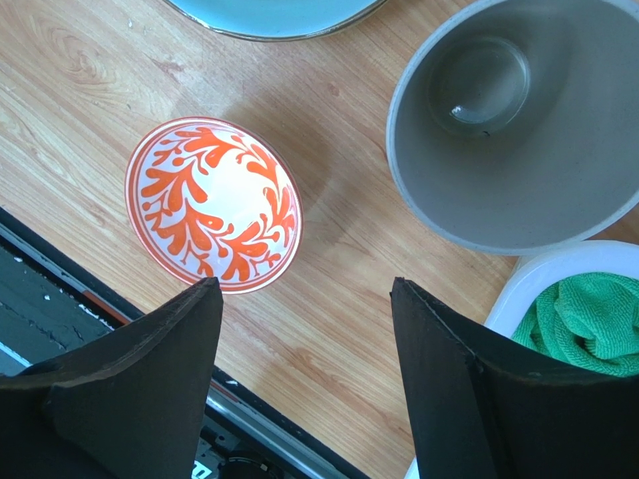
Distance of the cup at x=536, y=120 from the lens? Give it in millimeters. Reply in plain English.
About 231 mm.
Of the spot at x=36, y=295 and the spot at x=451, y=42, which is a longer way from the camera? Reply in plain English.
That's the spot at x=36, y=295.
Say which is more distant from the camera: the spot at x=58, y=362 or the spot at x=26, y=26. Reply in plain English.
My answer is the spot at x=26, y=26.
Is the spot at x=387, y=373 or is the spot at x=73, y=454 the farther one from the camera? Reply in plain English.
The spot at x=387, y=373 is further away.
